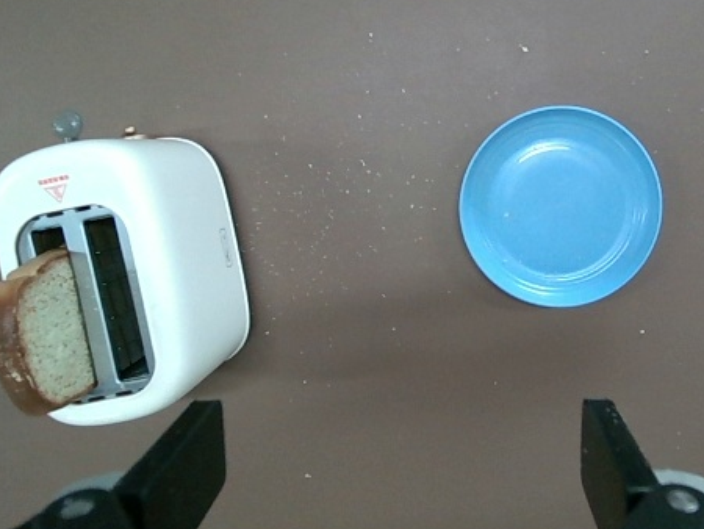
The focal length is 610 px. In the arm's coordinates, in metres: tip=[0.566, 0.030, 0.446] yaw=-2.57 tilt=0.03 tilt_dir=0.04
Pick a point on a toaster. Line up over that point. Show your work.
Toaster: pixel (136, 207)
Spot straight below the gripper: (444, 211)
Gap right in the picture ≈ -0.230 m
Gap up in the picture ≈ 0.028 m
Picture right, in the arm's axes = (cos(yaw), sin(yaw)) = (cos(-2.57), sin(-2.57)) = (-0.841, -0.541)
Picture up, in the arm's axes = (-sin(yaw), cos(yaw)) = (0.541, -0.841)
Move = gap right · picture right + gap up · picture up = -0.230 · (-0.841, -0.541) + 0.028 · (0.541, -0.841) = (0.209, 0.101) m
Goal = tip + move = (0.566, 0.030) + (0.209, 0.101) = (0.775, 0.131) m
Length of the move = √(0.209² + 0.101²) = 0.232 m
Already lined up (within 0.02 m)? 0.232 ≥ 0.02, so no
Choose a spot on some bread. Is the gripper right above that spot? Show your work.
Bread: pixel (36, 334)
Spot straight below the gripper: (444, 211)
Gap right in the picture ≈ -0.277 m
Gap up in the picture ≈ -0.054 m
Picture right, in the arm's axes = (cos(yaw), sin(yaw)) = (cos(-2.57), sin(-2.57)) = (-0.841, -0.541)
Picture up, in the arm's axes = (-sin(yaw), cos(yaw)) = (0.541, -0.841)
Move = gap right · picture right + gap up · picture up = -0.277 · (-0.841, -0.541) + (-0.054) · (0.541, -0.841) = (0.204, 0.195) m
Goal = tip + move = (0.566, 0.030) + (0.204, 0.195) = (0.770, 0.225) m
Length of the move = √(0.204² + 0.195²) = 0.282 m
Lined up (within 0.02 m)? 0.282 ≥ 0.02, so no
